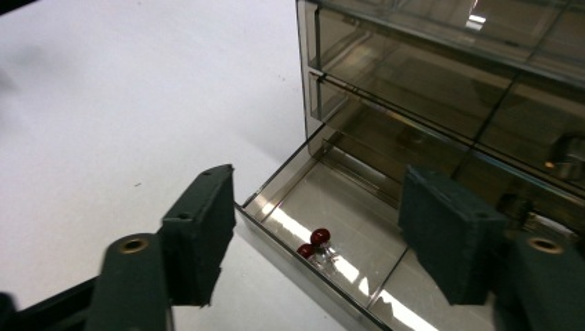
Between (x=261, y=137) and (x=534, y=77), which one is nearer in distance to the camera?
(x=534, y=77)

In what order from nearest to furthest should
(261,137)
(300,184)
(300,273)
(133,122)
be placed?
(300,273), (300,184), (261,137), (133,122)

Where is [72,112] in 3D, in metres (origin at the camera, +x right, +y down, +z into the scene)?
(-0.188, -0.045, 0.255)

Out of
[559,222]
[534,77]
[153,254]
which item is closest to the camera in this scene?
[153,254]

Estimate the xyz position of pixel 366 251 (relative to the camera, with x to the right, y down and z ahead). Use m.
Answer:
(0.040, 0.046, 0.160)

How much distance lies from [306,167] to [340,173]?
2.1 centimetres

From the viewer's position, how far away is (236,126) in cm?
22.5

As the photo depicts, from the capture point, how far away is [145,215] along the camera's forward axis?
0.614 ft

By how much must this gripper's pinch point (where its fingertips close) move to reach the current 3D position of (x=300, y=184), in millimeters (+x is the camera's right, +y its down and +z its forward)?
(-4, 5, 75)

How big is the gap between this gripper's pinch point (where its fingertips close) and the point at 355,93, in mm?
49

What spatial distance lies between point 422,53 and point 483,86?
22mm

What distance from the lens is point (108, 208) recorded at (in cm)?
19.3

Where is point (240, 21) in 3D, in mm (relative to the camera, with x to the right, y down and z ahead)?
(-54, -151, 313)

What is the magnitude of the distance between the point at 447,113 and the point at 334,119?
0.194 ft

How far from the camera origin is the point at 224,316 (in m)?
0.148

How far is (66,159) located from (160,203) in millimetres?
95

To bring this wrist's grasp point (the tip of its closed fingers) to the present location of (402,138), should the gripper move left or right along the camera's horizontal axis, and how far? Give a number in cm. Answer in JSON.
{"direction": "right", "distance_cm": 4.0}

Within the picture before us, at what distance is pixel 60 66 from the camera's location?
0.982 feet

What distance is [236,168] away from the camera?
7.93 inches

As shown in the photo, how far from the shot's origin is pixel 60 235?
0.185 metres

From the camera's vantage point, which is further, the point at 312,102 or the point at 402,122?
the point at 312,102

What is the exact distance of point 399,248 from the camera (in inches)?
6.25

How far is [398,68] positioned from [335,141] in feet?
0.276

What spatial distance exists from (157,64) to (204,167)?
143 millimetres

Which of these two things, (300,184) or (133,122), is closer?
(300,184)

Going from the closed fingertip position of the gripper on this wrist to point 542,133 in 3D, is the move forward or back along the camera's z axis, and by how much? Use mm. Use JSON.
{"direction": "back", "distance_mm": 23}

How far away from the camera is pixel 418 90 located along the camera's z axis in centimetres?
11.1
